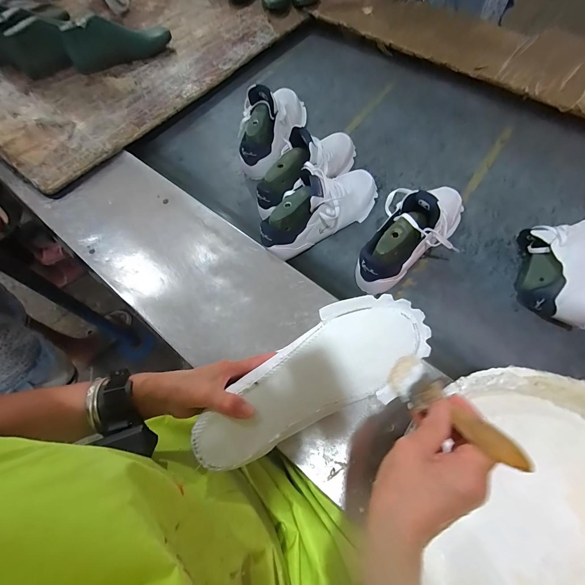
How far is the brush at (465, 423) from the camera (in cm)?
27.5
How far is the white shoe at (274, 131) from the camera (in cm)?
71.9
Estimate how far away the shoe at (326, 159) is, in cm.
63.8
